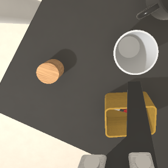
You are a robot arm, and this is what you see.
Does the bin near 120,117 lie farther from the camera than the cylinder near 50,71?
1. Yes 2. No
1.

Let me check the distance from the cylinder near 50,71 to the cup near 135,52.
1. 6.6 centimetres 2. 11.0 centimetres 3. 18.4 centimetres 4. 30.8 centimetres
3.

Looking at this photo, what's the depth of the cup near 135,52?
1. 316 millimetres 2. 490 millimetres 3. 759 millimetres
1.

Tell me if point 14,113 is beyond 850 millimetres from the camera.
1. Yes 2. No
2.

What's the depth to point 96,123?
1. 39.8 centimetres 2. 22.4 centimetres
1.

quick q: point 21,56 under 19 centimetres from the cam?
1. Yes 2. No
2.

